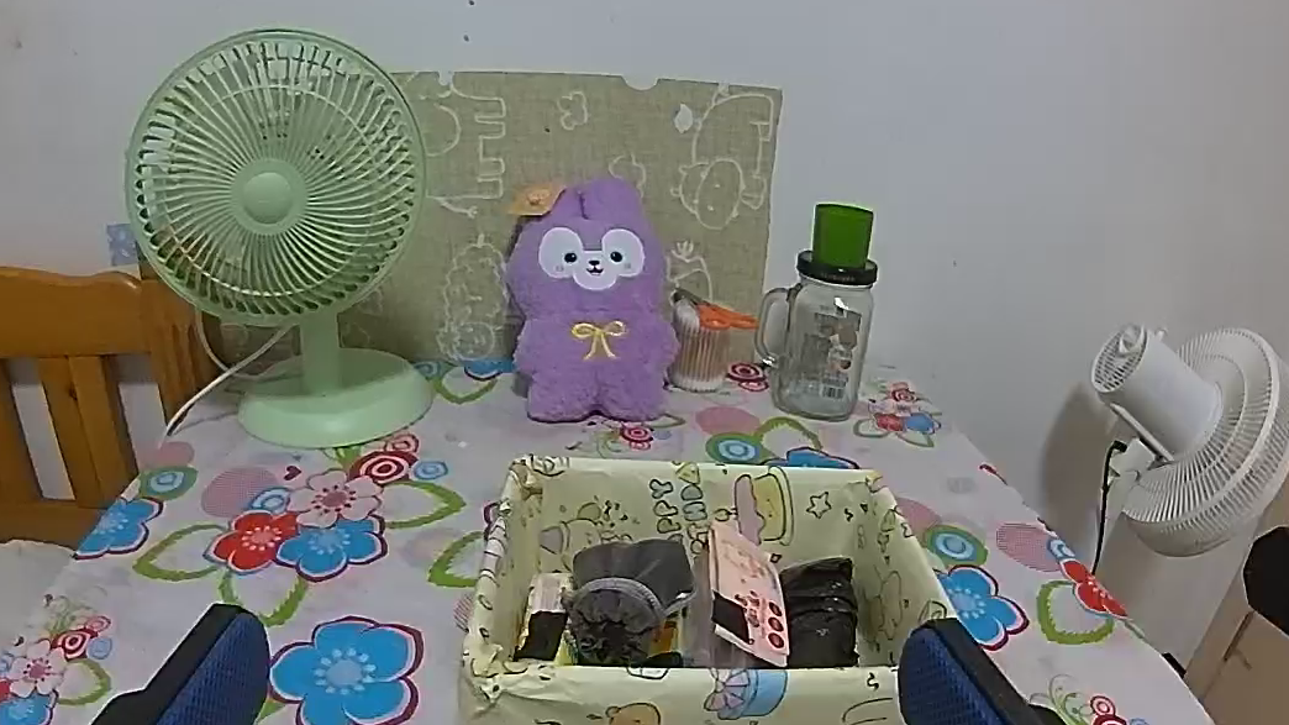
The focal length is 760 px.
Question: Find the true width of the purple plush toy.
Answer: 13.0 cm.

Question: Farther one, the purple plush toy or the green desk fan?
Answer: The purple plush toy.

